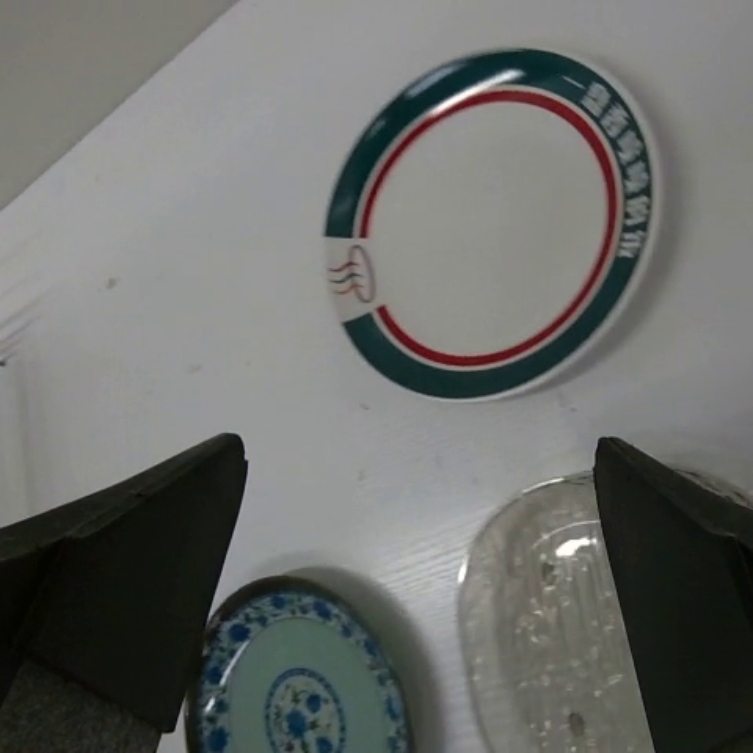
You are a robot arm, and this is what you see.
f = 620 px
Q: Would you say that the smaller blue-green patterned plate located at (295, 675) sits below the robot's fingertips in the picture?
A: yes
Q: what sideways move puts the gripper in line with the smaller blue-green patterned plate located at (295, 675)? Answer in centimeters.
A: left by 7.2 cm
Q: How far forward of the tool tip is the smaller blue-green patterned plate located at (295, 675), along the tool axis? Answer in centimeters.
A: 0.5 cm
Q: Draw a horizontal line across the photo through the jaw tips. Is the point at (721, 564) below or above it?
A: below
